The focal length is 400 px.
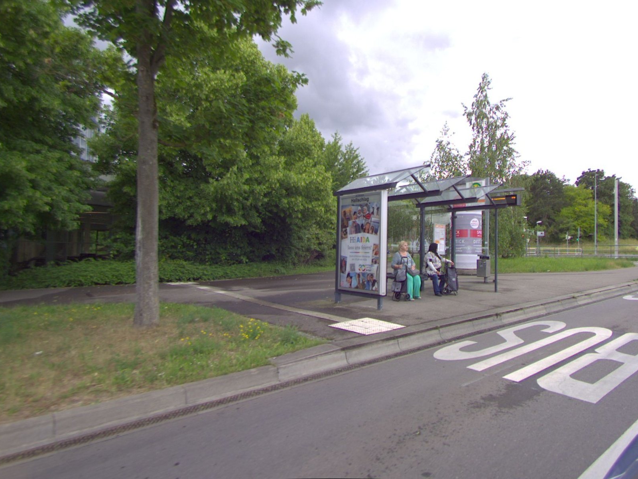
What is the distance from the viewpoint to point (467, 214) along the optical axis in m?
17.0

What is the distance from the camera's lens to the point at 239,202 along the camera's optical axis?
15.2 meters

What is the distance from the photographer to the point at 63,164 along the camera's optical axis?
11.6m

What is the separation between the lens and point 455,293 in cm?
985

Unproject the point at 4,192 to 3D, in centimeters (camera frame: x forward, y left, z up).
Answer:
(1021, 784, 113)

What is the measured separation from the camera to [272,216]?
688 inches

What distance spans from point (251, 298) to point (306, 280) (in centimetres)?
466

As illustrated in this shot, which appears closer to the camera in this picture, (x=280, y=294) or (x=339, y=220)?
(x=339, y=220)

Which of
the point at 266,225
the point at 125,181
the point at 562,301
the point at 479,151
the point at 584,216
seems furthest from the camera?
the point at 584,216

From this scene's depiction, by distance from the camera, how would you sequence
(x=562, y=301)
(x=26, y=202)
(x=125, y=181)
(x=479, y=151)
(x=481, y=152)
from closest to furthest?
1. (x=562, y=301)
2. (x=26, y=202)
3. (x=125, y=181)
4. (x=481, y=152)
5. (x=479, y=151)

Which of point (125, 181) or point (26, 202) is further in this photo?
point (125, 181)

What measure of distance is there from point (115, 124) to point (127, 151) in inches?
398

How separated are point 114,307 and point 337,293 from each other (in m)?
4.47

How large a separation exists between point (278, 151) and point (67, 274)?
10.4 meters

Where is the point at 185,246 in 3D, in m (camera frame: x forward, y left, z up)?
(15.51, 5.14, -0.27)

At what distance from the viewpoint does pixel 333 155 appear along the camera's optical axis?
2984cm

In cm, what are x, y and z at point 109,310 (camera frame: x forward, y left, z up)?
(745, 385, -125)

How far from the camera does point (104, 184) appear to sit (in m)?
17.0

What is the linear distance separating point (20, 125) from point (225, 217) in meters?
6.26

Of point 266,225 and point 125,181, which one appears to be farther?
point 266,225

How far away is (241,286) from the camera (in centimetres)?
1218

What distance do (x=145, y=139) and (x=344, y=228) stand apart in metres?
4.28

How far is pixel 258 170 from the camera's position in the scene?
16.1 metres
